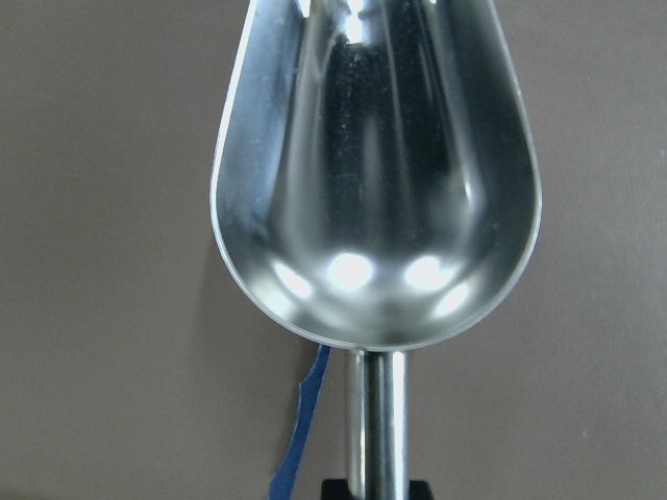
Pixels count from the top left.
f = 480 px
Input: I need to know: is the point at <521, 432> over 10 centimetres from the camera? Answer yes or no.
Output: Yes
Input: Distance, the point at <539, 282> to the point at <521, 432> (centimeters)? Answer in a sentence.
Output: They're about 6.7 centimetres apart.
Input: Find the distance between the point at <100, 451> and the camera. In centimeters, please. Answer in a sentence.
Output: I'd say 21.8 centimetres.
